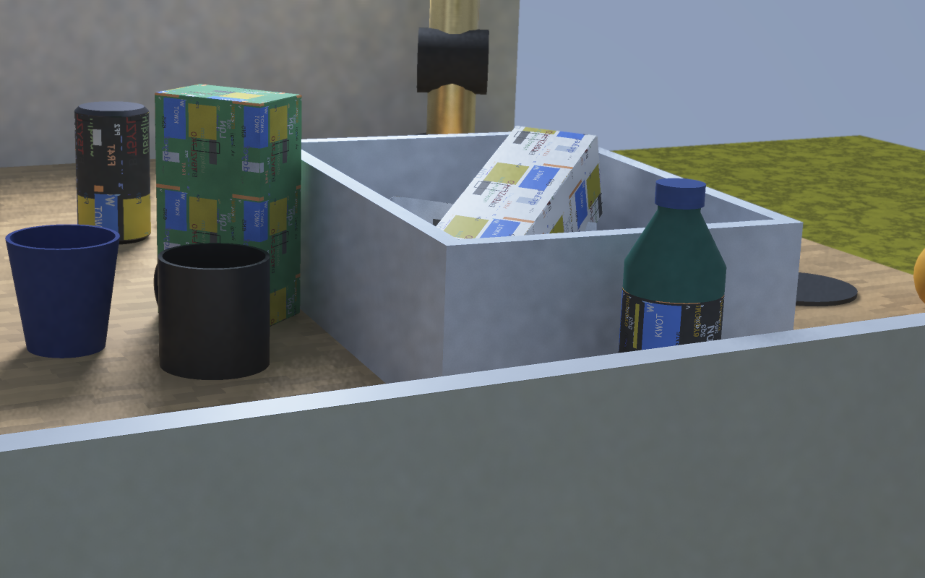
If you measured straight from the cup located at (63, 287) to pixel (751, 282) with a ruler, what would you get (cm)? The distance from the cup located at (63, 287) to pixel (751, 282) is 46.9 centimeters.
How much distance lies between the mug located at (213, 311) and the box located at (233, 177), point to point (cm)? The vector from the mug located at (213, 311) to the box located at (233, 177) has a length of 14.4 centimeters.
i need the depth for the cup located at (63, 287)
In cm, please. The depth of the cup located at (63, 287) is 110.3 centimeters.
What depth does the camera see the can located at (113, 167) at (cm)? The camera's distance to the can located at (113, 167) comes out to 142.9 centimeters.
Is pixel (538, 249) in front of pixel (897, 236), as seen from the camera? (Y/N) Y.
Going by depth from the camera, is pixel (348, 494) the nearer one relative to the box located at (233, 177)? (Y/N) Y.
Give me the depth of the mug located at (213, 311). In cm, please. In this image, the depth of the mug located at (213, 311) is roughly 107.6 centimeters.
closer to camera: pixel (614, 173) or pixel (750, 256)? From the camera's viewpoint, the closer of pixel (614, 173) and pixel (750, 256) is pixel (750, 256).
